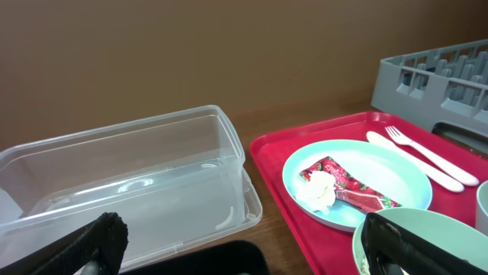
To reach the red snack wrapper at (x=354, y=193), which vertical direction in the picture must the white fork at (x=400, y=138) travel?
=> Down
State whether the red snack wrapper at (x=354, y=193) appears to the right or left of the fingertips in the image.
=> Right
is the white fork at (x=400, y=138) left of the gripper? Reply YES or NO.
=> NO
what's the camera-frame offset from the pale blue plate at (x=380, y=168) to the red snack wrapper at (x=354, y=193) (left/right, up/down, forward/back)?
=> Left 6 cm, down 3 cm, back 5 cm
